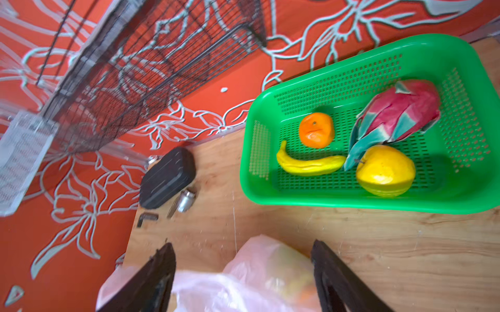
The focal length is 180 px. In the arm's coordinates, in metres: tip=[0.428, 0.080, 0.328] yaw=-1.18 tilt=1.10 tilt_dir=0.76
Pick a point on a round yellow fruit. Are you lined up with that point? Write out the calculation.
Round yellow fruit: pixel (384, 170)
Where the gripper would land if lowered straight down: (345, 257)
Error right in the picture ≈ 0.093 m
Error up in the picture ≈ 0.108 m
Picture right, in the arm's axes = (cos(yaw), sin(yaw)) = (cos(-1.18), sin(-1.18)) = (0.381, -0.925)
Picture up, in the arm's axes = (-sin(yaw), cos(yaw)) = (0.925, 0.381)
Move = error right × picture right + error up × picture up = 0.093 × (0.381, -0.925) + 0.108 × (0.925, 0.381) = (0.135, -0.045) m
Goal = tip + move = (0.428, 0.080) + (0.135, -0.045) = (0.563, 0.035) m
Distance to move = √(0.135² + (-0.045)²) = 0.142 m
Lined up (within 0.02 m)? 0.142 ≥ 0.02, so no
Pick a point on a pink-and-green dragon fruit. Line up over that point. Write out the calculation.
Pink-and-green dragon fruit: pixel (400, 113)
Where the gripper would land if lowered straight down: (345, 257)
Error right in the picture ≈ 0.137 m
Error up in the picture ≈ 0.184 m
Picture right, in the arm's axes = (cos(yaw), sin(yaw)) = (cos(-1.18), sin(-1.18)) = (0.381, -0.925)
Picture up, in the arm's axes = (-sin(yaw), cos(yaw)) = (0.925, 0.381)
Move = error right × picture right + error up × picture up = 0.137 × (0.381, -0.925) + 0.184 × (0.925, 0.381) = (0.222, -0.057) m
Goal = tip + move = (0.428, 0.080) + (0.222, -0.057) = (0.650, 0.023) m
Distance to move = √(0.222² + (-0.057)²) = 0.229 m
Lined up already (within 0.02 m)? 0.229 ≥ 0.02, so no
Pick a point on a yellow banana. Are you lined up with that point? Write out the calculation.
Yellow banana: pixel (308, 164)
Where the gripper would land if lowered straight down: (345, 257)
Error right in the picture ≈ -0.025 m
Error up in the picture ≈ 0.164 m
Picture right, in the arm's axes = (cos(yaw), sin(yaw)) = (cos(-1.18), sin(-1.18)) = (0.381, -0.925)
Picture up, in the arm's axes = (-sin(yaw), cos(yaw)) = (0.925, 0.381)
Move = error right × picture right + error up × picture up = -0.025 × (0.381, -0.925) + 0.164 × (0.925, 0.381) = (0.142, 0.086) m
Goal = tip + move = (0.428, 0.080) + (0.142, 0.086) = (0.570, 0.166) m
Distance to move = √(0.142² + 0.086²) = 0.166 m
Lined up (within 0.02 m)? 0.166 ≥ 0.02, so no
